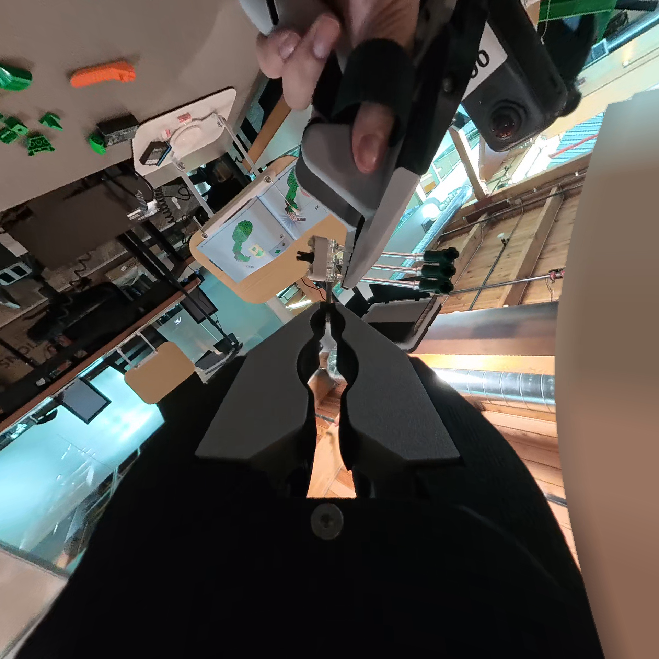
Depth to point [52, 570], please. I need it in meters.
about 2.81 m

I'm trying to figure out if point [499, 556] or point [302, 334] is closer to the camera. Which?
point [499, 556]

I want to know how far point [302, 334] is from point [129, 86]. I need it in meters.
about 0.49 m

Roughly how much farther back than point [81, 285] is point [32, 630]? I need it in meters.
about 0.79 m

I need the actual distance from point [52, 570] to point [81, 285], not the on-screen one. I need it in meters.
about 3.11 m

